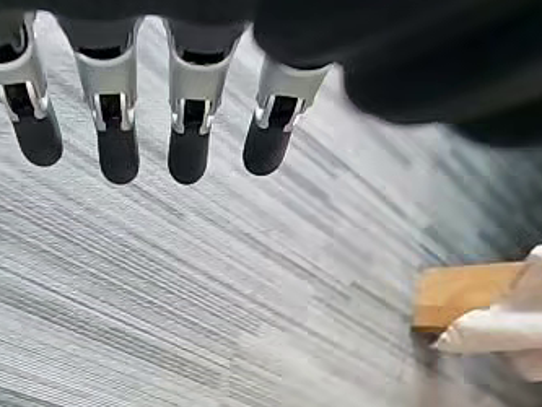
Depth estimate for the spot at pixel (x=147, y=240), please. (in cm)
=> 68.4 centimeters
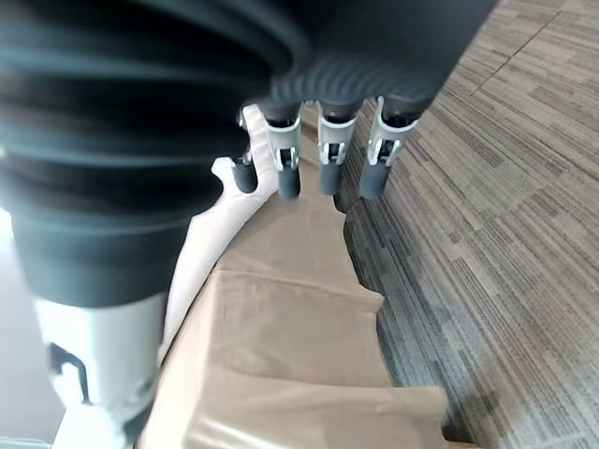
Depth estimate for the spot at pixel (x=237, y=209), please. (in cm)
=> 50.8 centimeters
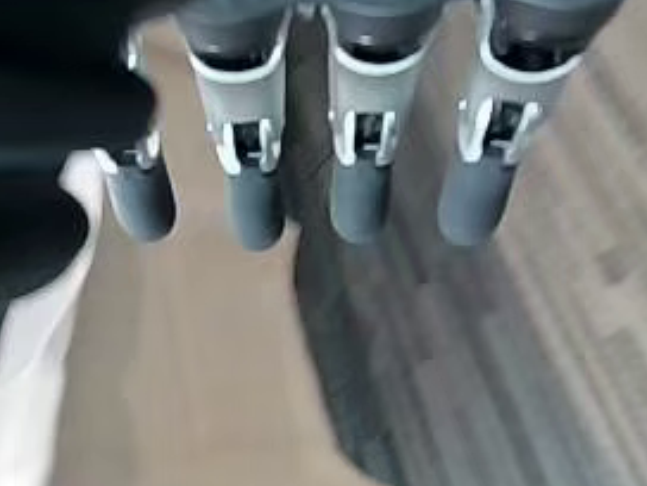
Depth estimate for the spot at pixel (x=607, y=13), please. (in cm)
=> 12.6 centimeters
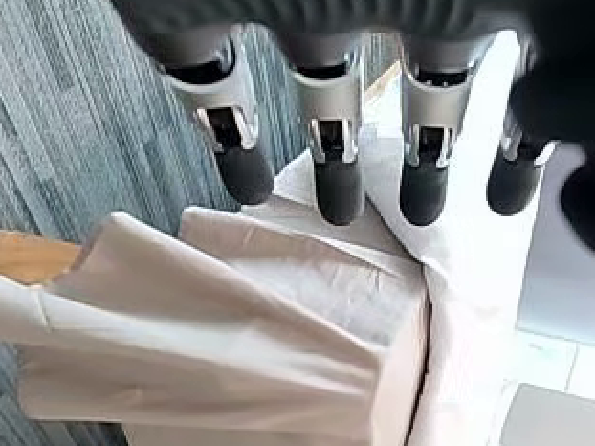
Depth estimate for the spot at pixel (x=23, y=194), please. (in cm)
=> 87.7 centimeters
